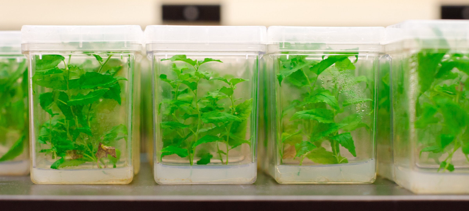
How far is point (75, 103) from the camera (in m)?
0.52
